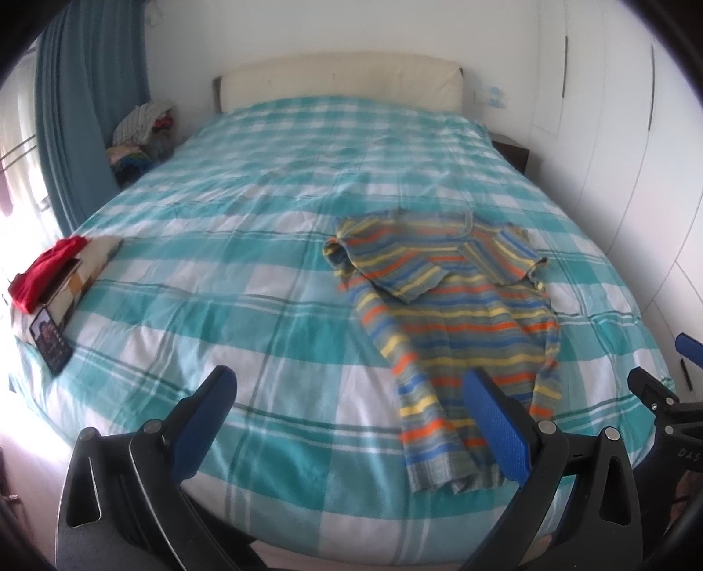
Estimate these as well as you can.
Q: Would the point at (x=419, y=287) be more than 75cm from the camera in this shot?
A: No
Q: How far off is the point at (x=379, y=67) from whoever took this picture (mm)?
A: Approximately 1255mm.
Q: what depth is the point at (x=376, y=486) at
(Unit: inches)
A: Roughly 8.2in from the viewpoint.
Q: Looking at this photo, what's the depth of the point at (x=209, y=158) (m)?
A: The camera is 1.074m from the point at (x=209, y=158).
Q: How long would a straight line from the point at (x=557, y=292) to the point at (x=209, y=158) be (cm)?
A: Around 141.0cm, point to point.
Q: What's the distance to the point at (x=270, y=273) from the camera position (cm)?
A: Maybe 43.7cm.
